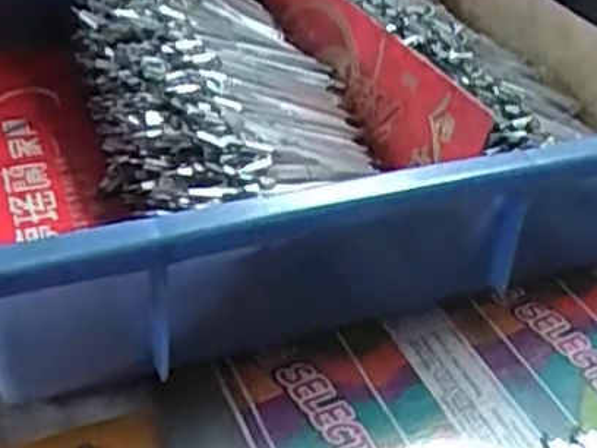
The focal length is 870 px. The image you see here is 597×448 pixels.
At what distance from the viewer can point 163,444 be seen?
31.1cm

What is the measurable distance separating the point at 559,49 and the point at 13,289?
316 mm

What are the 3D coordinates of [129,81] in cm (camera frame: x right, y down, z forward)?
(-8.0, -6.8, 42.2)

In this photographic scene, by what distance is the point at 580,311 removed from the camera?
0.379m

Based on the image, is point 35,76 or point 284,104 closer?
point 284,104

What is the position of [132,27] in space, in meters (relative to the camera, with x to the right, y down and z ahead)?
(-0.080, -0.095, 0.428)

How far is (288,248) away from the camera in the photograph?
1.054 ft

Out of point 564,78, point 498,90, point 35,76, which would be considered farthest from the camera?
point 35,76

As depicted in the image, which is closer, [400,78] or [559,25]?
[400,78]

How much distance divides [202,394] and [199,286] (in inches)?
1.65

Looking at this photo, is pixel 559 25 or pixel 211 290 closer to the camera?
pixel 211 290

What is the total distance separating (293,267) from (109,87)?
16.0 cm

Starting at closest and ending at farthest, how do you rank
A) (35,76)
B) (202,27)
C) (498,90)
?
(498,90)
(202,27)
(35,76)

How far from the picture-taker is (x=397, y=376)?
1.132 ft

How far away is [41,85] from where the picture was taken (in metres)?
0.517

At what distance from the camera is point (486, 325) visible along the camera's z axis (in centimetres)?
37.2

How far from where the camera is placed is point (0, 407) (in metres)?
0.322

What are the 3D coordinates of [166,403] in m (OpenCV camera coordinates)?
(-0.048, 0.065, 0.324)

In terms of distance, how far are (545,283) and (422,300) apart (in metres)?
0.060

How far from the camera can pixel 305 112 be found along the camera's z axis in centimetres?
40.8

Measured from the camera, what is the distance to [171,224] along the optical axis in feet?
0.955

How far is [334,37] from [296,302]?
16.7cm

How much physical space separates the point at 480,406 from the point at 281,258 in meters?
0.096
